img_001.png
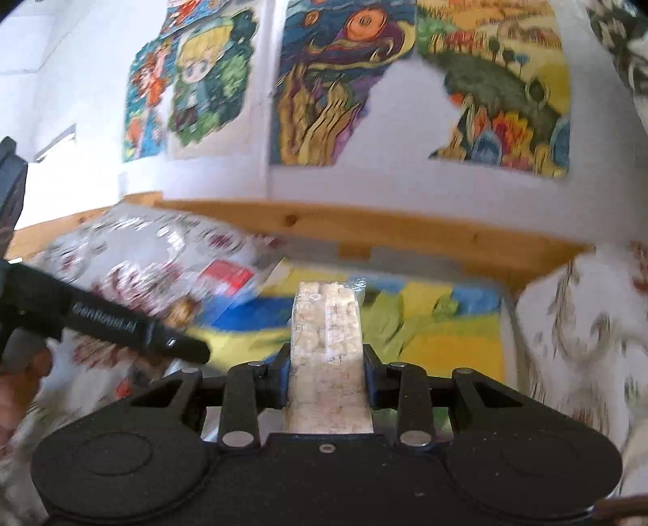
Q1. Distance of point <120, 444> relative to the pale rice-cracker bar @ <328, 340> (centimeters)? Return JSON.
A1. {"result_cm": 9.8}

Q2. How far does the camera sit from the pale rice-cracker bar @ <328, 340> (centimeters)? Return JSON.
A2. {"result_cm": 13.2}

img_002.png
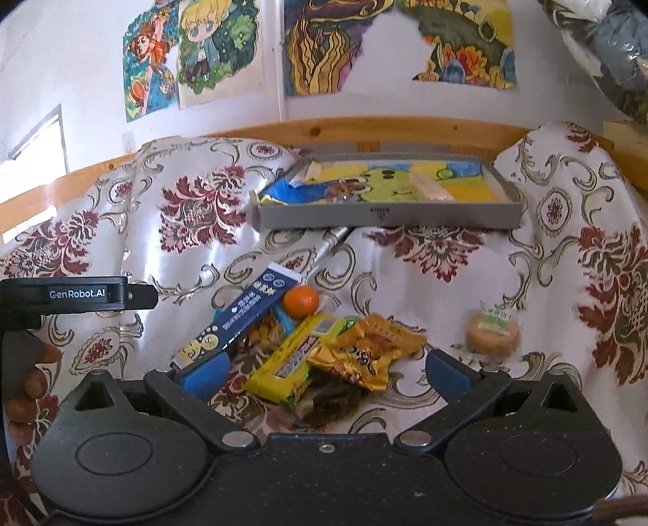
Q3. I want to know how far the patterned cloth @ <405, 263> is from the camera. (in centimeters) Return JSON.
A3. {"result_cm": 33.4}

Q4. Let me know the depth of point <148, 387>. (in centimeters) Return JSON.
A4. {"result_cm": 7.2}

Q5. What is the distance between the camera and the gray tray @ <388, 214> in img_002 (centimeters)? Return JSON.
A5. {"result_cm": 36.3}

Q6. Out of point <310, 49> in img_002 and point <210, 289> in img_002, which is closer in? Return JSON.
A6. {"result": "point <210, 289> in img_002"}

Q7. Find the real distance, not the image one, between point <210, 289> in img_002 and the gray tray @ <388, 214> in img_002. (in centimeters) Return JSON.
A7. {"result_cm": 23.7}

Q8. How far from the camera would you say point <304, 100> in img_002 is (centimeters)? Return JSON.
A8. {"result_cm": 61.1}

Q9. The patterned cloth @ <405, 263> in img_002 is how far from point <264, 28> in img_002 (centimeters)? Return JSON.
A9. {"result_cm": 65.9}

